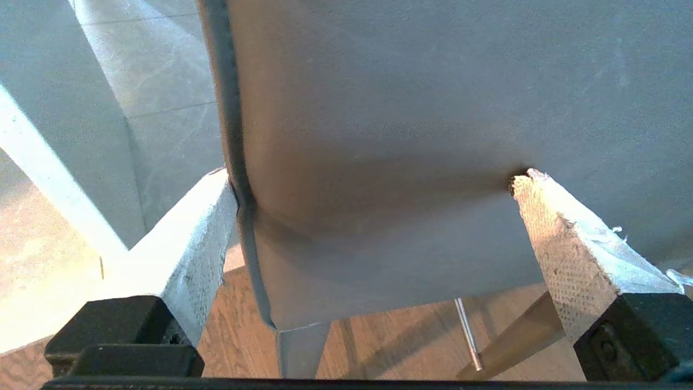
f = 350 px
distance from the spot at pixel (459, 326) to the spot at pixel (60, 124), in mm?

~820 mm

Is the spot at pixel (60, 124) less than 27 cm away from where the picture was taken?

No

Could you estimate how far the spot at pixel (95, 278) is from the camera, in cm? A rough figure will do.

Roughly 72 cm from the viewpoint.

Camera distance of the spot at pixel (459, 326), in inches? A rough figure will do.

That's 32 in.

